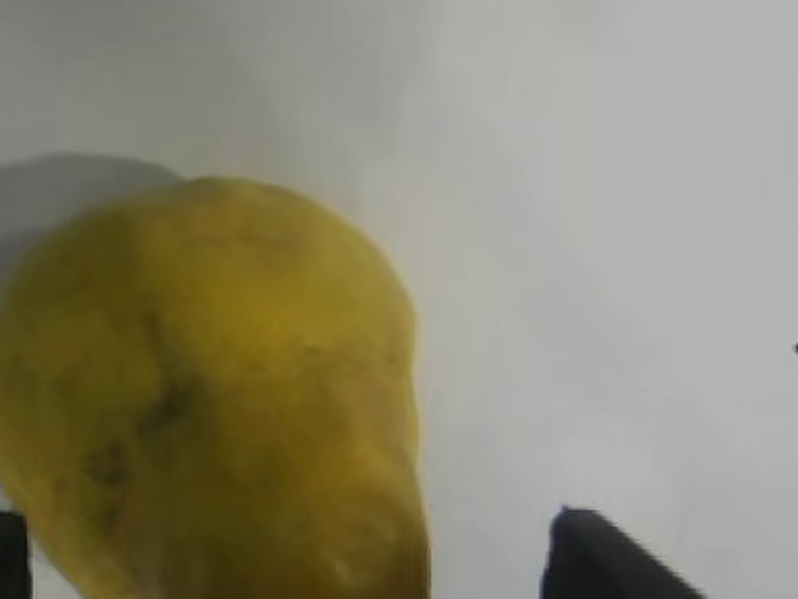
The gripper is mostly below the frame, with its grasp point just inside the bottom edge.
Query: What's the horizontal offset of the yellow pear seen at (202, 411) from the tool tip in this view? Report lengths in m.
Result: left 0.010
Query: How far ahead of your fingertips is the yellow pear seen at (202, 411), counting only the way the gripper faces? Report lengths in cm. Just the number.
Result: 0.7
